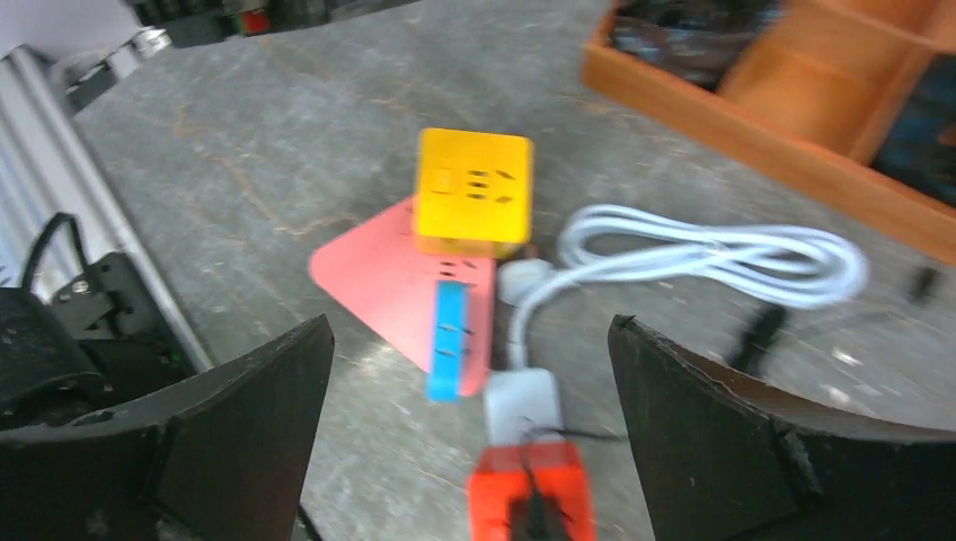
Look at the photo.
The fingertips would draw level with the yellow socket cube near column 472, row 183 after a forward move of 11.8 cm.
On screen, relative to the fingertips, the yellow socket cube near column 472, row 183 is higher.
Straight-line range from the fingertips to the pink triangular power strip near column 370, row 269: 17.3 cm.
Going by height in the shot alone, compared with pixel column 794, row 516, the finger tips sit higher.
